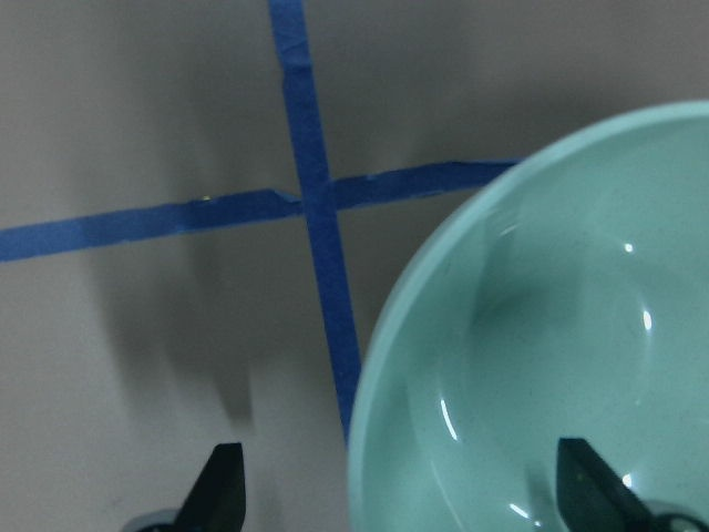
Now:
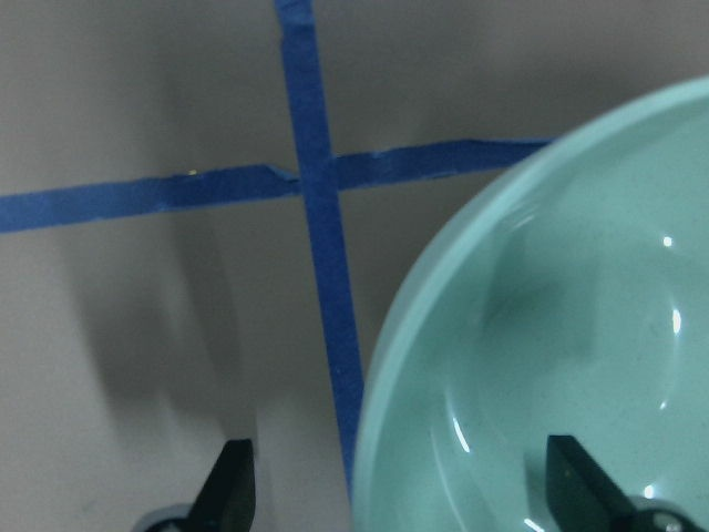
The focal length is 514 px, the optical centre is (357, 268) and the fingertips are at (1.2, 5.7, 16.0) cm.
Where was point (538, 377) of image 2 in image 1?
[526, 376]
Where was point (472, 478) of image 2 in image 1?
[465, 470]
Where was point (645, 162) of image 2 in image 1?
[613, 177]
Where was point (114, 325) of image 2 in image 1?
[138, 334]
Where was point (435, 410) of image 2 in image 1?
[430, 409]
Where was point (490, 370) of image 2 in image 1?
[479, 370]
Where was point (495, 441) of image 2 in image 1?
[487, 437]
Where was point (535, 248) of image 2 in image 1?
[517, 256]
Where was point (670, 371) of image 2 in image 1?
[646, 369]
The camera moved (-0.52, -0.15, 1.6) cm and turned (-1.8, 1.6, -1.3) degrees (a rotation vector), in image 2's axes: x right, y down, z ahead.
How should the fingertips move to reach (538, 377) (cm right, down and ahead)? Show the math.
Match in image 1: (526, 376)
Lens distortion: small
Without the rotation = (526, 376) rotated by (1.8, -1.6, 1.3) degrees = (507, 362)
Disparity in x = 507 - 538 = -31 px
Pixels from centre = 507 - 357 = 150 px
Depth = (focal length × move right - pixels from centre × move ahead) / disparity = (514 × (-0.52) - 150 × 1.6) / (-31) = (-267.28 - 240) / (-31) = -507.28 / (-31) = 16.4 cm
Right of the camera = (x - centre x) × depth / focal length = (538 - 357) × 16.4 / 514 = 5.8 cm
Down from the camera = (y - centre y) × depth / focal length = (377 - 268) × 16.4 / 514 = 3.5 cm
From the fingertips = (right, down, depth) - fingertips = (5.8, 3.5, 16.4) - (1.2, 5.7, 16.0) = (4.6, -2.2, 0.4) cm
If I closed now, would that point be between the fingertips? no
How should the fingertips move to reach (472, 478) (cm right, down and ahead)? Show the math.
Match in image 1: (465, 470)
Lens distortion: small
Without the rotation = (465, 470) rotated by (1.8, -1.6, 1.3) degrees = (445, 453)
Disparity in x = 445 - 472 = -27 px
Pixels from centre = 445 - 357 = 88 px
Depth = (focal length × move right - pixels from centre × move ahead) / disparity = (514 × (-0.52) - 88 × 1.6) / (-27) = (-267.28 - 140.8) / (-27) = -408.08 / (-27) = 15.1 cm
Right of the camera = (x - centre x) × depth / focal length = (472 - 357) × 15.1 / 514 = 3.4 cm
Down from the camera = (y - centre y) × depth / focal length = (478 - 268) × 15.1 / 514 = 6.2 cm
From the fingertips = (right, down, depth) - fingertips = (3.4, 6.2, 15.1) - (1.2, 5.7, 16.0) = (2.2, 0.5, -0.9) cm
If I closed now, would that point be between the fingertips? maybe
